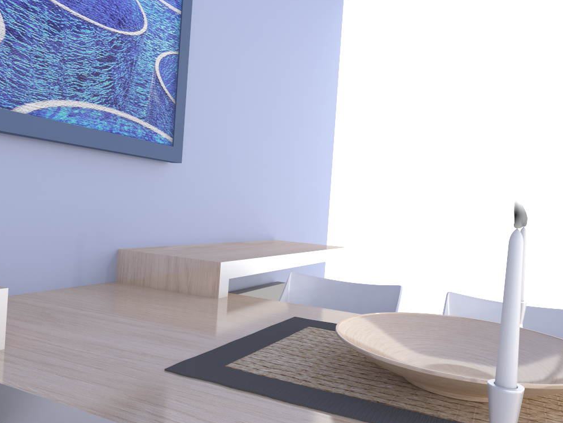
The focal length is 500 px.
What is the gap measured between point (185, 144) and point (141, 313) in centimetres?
101

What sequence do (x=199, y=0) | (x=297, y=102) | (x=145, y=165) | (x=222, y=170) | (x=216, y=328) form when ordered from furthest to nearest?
(x=297, y=102) > (x=222, y=170) > (x=199, y=0) > (x=145, y=165) > (x=216, y=328)

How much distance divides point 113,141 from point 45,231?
37cm

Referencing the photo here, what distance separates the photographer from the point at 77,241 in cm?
171

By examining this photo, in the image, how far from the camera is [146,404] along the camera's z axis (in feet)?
2.53

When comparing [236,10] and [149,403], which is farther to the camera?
[236,10]

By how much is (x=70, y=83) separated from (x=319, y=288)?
113cm

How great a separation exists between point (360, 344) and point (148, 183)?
1.29 metres

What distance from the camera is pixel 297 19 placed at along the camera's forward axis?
3.12m

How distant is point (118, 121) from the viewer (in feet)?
5.75

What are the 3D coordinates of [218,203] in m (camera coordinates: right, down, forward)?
(-0.31, -0.04, 2.47)

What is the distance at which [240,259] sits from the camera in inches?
71.2

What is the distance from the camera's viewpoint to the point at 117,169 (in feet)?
6.09

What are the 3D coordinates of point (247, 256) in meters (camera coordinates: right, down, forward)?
(-0.13, 0.17, 1.95)

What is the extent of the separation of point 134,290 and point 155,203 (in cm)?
45

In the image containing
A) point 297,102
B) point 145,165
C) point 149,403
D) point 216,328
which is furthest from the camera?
point 297,102

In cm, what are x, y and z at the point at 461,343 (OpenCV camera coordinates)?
(41, 30, 113)

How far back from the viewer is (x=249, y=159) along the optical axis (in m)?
2.71

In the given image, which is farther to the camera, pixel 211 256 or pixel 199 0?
pixel 199 0

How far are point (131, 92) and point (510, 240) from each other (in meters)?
1.52

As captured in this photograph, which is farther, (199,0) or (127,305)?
(199,0)

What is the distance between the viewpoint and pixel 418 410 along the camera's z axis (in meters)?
0.82

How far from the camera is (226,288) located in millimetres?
1722
